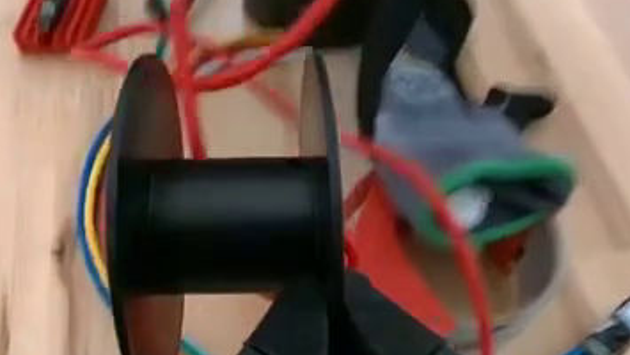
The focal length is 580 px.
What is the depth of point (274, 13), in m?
0.356
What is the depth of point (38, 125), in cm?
34.4
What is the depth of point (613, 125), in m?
0.336
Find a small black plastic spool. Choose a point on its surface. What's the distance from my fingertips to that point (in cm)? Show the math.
Where the fingertips would meet: pixel (323, 303), depth ≈ 10.9 cm
Small black plastic spool: pixel (224, 224), depth ≈ 11.1 cm
Forward = object depth - fingertip depth = 11.1 - 10.9 = 0.2 cm
Right of the fingertips ≈ -1.9 cm
Down from the fingertips ≈ -1.5 cm
Straight-line distance = √(forward² + right² + down²) = √(0.2² + (-1.9)² + (-1.5)²) = 2.4 cm
